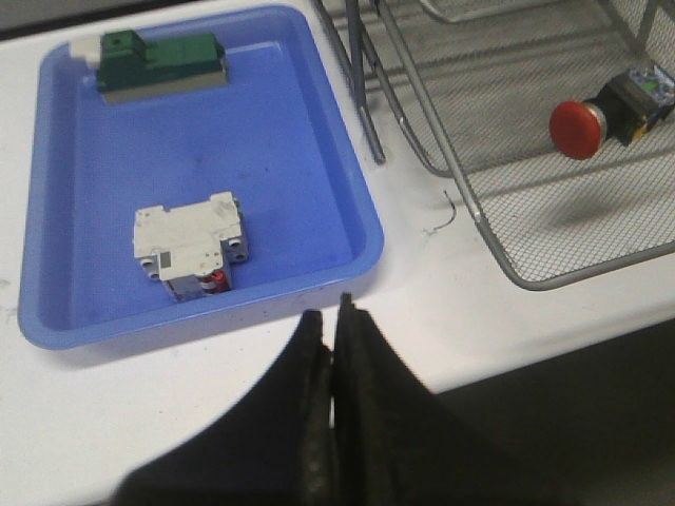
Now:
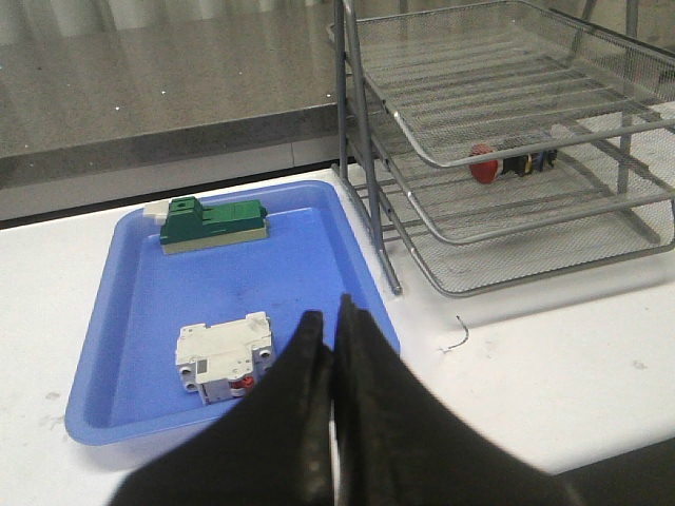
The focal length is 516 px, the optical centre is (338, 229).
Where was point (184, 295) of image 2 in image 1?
[135, 160]
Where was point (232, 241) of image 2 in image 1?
[185, 89]
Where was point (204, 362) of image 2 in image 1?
[166, 254]
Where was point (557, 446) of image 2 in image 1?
[538, 338]
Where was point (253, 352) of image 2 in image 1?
[222, 243]
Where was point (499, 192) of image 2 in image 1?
[501, 27]
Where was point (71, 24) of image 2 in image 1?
out of view
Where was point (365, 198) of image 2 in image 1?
[342, 30]
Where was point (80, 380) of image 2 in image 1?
[28, 272]
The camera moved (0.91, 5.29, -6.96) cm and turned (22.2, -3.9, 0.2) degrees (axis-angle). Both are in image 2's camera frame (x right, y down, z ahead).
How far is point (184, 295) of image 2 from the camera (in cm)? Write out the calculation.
Match in image 1: (135, 160)
Lens distortion: small
Corrected for the turn = (135, 160) rotated by (-22.2, 3.9, -0.2) degrees = (171, 363)
Parallax in y = 363 - 295 = 68 px
Pixels from centre = 363 - 229 = 134 px
Depth = (focal length * move down - pixels from centre * move ahead) / parallax = (516 * 5.29 - 134 * (-6.96)) / 68 = (2729.64 - (-932.64)) / 68 = 3662.28 / 68 = 53.9 cm
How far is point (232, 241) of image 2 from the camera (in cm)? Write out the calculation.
Match in image 1: (185, 89)
Lens distortion: small
Corrected for the turn = (185, 89) rotated by (-22.2, 3.9, -0.2) degrees = (226, 294)
Parallax in y = 294 - 241 = 53 px
Pixels from centre = 294 - 229 = 65 px
Depth = (focal length * move down - pixels from centre * move ahead) / parallax = (516 * 5.29 - 65 * (-6.96)) / 53 = (2729.64 - (-452.4)) / 53 = 3182.04 / 53 = 60.0 cm
